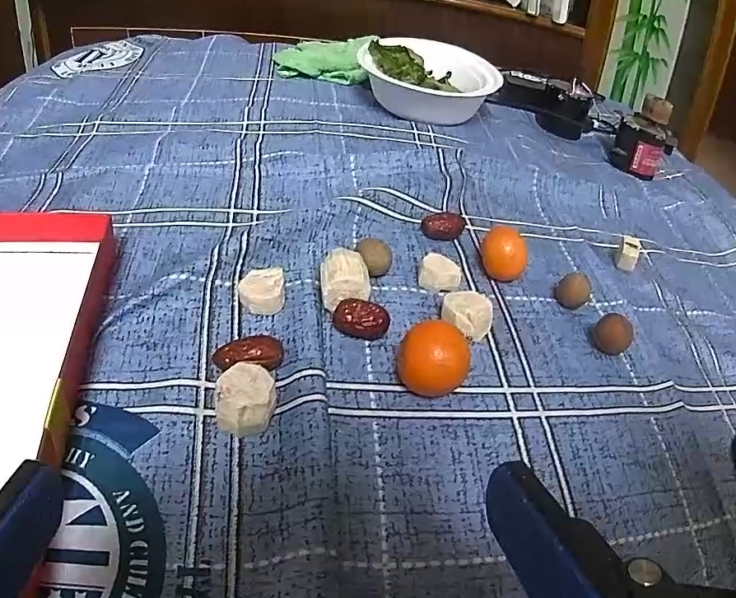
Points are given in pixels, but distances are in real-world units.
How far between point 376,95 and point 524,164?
0.160m

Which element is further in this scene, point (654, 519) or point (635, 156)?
point (635, 156)

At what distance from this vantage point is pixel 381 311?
0.236m

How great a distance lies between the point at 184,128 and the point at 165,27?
0.585 metres

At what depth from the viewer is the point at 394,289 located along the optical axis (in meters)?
0.269

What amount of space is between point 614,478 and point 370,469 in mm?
112

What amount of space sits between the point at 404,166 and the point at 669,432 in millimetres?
242

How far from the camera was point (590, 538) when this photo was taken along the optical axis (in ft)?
0.253

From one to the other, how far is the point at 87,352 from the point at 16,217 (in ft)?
0.345

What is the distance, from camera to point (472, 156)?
0.360 m

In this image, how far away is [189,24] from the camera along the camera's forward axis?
78.1cm

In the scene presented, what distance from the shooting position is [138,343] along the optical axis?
0.216 m

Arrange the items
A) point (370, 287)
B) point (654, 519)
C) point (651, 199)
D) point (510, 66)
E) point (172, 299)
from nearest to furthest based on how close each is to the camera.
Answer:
1. point (654, 519)
2. point (172, 299)
3. point (370, 287)
4. point (651, 199)
5. point (510, 66)

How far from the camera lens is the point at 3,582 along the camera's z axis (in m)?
0.061

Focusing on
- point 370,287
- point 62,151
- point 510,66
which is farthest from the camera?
point 510,66

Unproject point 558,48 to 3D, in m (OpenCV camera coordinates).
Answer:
(0.332, -0.410, 0.731)

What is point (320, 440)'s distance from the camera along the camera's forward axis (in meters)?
0.192

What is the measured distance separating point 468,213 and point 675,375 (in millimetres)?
173

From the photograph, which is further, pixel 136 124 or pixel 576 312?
pixel 136 124

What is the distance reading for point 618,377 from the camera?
246 mm

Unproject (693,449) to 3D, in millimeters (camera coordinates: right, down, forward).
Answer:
(172, 73, 215)

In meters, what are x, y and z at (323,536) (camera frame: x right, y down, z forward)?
(-0.013, 0.082, 0.163)

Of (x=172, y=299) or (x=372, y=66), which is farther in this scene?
(x=372, y=66)
